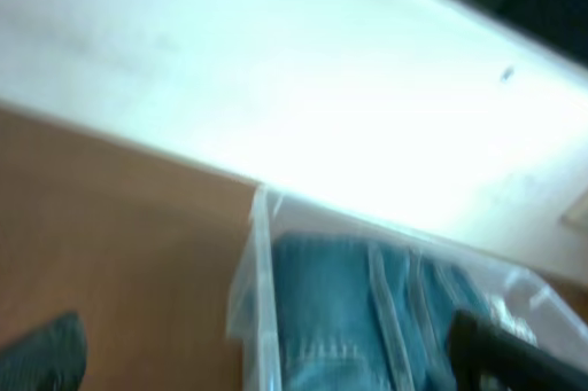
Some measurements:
sideways alignment to the container at (284, 212) (centimetres; count right as positive) = 1.6
